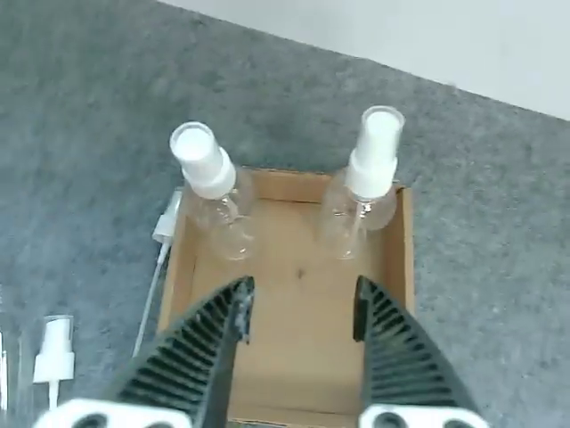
is the capped bottle near (214, 197) further away than 140 millimetres from cam
Return JSON.
Answer: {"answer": true}
is pixel (514, 262) further away than 400 millimetres from cam
Return JSON.
Answer: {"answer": false}
is pixel (447, 168) further away than 700 millimetres from cam
Return JSON.
Answer: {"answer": false}
is pixel (480, 377) further away than 600 millimetres from cam
Return JSON.
Answer: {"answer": false}
